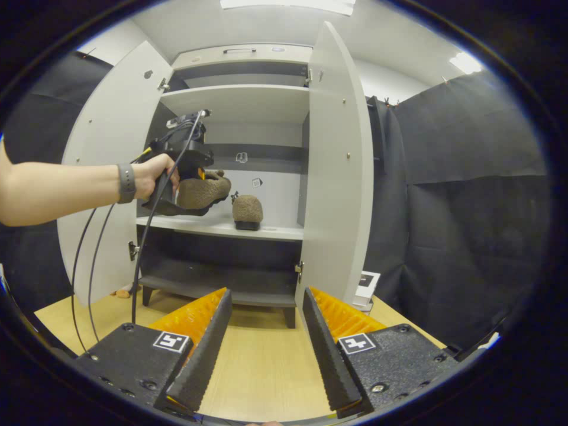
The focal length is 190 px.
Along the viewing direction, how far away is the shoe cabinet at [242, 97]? Around 471 mm.
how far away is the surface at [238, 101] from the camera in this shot Roughly 494 mm from the viewpoint.
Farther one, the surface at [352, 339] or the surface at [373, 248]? I'd go with the surface at [373, 248].
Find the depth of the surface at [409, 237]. I'd estimate 970 mm.
